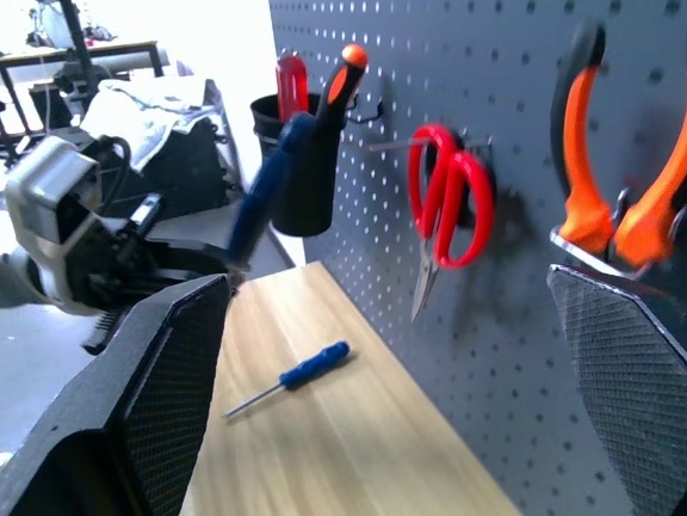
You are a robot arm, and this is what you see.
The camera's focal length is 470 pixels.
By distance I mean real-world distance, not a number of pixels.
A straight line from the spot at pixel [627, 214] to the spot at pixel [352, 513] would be 12.3 in long.
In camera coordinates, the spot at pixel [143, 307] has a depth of 3.1 in.
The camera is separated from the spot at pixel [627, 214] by 7.4 in.
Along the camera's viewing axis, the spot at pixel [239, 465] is 16.9 in out.
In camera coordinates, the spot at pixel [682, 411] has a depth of 2.5 in.
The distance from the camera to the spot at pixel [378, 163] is 16.9 in.
